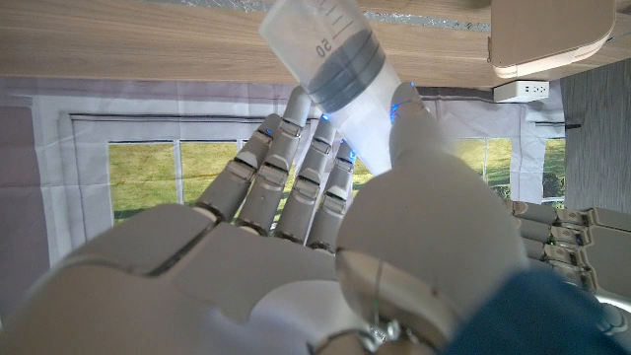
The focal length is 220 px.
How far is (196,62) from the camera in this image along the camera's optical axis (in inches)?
15.93

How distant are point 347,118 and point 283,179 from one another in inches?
1.91

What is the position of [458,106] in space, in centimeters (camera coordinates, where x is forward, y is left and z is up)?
(66.6, -42.3, 22.2)

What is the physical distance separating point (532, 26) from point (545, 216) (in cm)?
19.9

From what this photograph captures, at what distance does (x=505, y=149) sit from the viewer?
0.71 meters

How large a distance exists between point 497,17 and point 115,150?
0.68 meters

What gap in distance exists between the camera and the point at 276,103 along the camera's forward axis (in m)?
0.53

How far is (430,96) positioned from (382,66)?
25.12 inches

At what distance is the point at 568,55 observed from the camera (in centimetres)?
24.1

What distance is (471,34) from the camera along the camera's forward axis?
0.38 meters

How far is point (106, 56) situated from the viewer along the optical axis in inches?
14.26

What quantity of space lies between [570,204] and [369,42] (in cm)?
110.2

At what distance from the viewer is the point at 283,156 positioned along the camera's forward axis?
0.409 ft

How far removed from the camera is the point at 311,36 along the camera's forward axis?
0.10m

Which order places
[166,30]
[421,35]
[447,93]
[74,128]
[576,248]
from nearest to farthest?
[576,248]
[166,30]
[421,35]
[74,128]
[447,93]

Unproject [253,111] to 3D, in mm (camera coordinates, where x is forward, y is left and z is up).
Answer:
(521, 155, 161)

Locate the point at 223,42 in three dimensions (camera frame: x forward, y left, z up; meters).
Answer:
(0.348, 0.151, 0.208)

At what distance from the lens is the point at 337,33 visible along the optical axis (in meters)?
0.10

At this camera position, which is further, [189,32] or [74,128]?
[74,128]

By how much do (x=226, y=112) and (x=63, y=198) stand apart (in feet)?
1.17

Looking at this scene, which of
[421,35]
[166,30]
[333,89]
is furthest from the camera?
[421,35]

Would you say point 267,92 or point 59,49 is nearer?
point 59,49

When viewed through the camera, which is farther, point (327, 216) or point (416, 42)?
point (416, 42)
